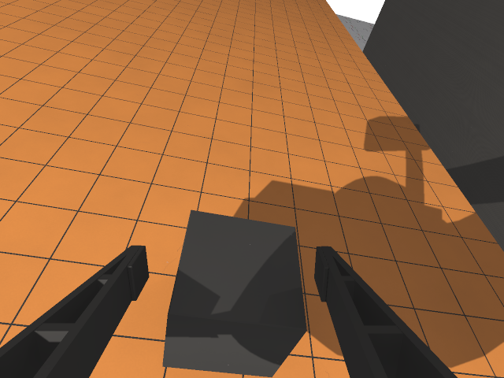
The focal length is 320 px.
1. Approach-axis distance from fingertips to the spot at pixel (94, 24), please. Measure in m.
0.36
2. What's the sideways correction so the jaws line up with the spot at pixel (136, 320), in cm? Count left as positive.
5
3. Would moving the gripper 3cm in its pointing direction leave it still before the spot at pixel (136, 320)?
No
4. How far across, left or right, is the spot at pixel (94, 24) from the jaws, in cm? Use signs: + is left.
21
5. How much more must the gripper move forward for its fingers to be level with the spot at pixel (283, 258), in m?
0.01
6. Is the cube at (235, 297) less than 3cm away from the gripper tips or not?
Yes
